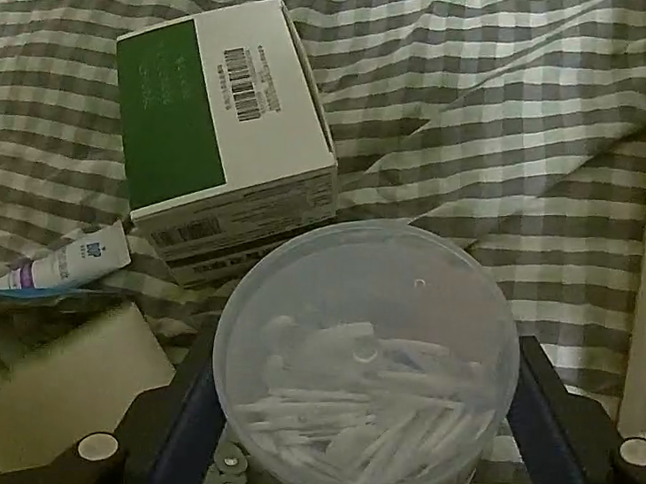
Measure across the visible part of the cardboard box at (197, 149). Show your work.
True span ≈ 7.3 cm
Edge pixels: (126, 168), (324, 118)
Span in pixels = √((324 - 126)² + (168 - 118)²) = 204 px
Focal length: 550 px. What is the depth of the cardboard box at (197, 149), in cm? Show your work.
Distance from the camera = focal length × true span / span in pixels = 550 × 7.3 / 204 = 19.7 cm
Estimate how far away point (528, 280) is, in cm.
21.1
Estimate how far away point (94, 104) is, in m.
0.269
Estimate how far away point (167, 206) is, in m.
0.172
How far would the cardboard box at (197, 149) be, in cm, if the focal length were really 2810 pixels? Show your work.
Distance from the camera = focal length × true span / span in pixels = 2810 × 7.3 / 204 = 100.6 cm
